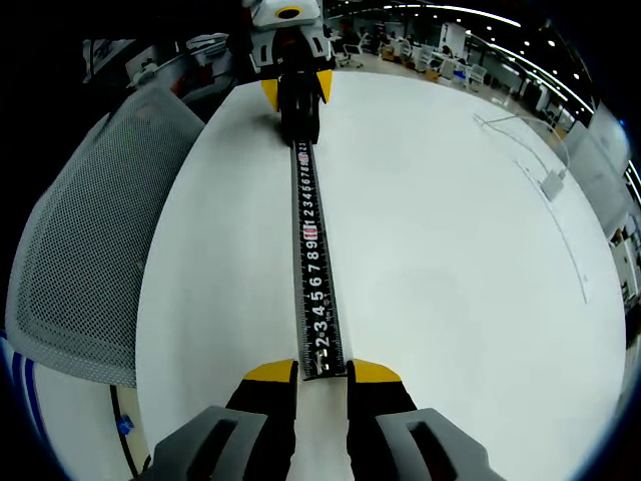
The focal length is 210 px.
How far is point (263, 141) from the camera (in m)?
0.241
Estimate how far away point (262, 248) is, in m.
0.161
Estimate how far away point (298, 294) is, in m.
0.142
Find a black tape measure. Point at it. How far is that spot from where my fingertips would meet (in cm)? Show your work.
Where the fingertips would meet: at (329, 351), depth ≈ 12.5 cm
Black tape measure: at (318, 333), depth ≈ 12.7 cm
Forward = object depth − fingertip depth = 12.7 − 12.5 = 0.2 cm
Right of the fingertips ≈ -0.7 cm
Down from the fingertips ≈ -1.2 cm
Total distance = √(forward² + right² + down²) = √(0.2² + (-0.7)² + (-1.2)²) = 1.4 cm
